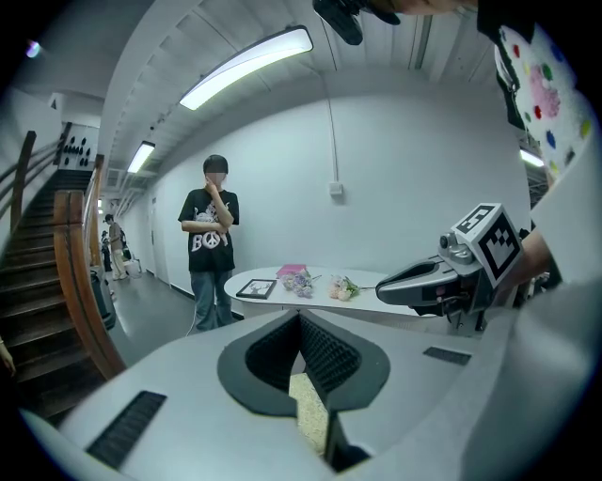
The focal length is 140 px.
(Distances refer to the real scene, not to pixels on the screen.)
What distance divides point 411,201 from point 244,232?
54.58 inches

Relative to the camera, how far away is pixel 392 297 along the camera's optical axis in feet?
0.478

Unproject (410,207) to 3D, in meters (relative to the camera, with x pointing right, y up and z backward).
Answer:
(0.749, 0.225, -0.795)

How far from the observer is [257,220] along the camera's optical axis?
1.234m

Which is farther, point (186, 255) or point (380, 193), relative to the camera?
point (186, 255)

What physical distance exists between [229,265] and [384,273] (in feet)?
3.706

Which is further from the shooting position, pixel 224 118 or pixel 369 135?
pixel 224 118

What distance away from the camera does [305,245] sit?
108.5 centimetres

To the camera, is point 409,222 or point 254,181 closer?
point 409,222

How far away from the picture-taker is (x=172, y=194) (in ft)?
6.108

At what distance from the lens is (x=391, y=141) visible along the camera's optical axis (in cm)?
78.9

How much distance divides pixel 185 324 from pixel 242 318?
2.359ft

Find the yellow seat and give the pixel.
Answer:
(310, 413)

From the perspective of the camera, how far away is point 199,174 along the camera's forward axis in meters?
1.531

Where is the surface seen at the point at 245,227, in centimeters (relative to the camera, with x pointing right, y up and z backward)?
(-49.3, 12.1, -128.9)

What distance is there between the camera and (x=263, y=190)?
1187 mm

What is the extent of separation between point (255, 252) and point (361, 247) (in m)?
0.896

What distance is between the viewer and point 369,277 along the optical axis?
0.786 m
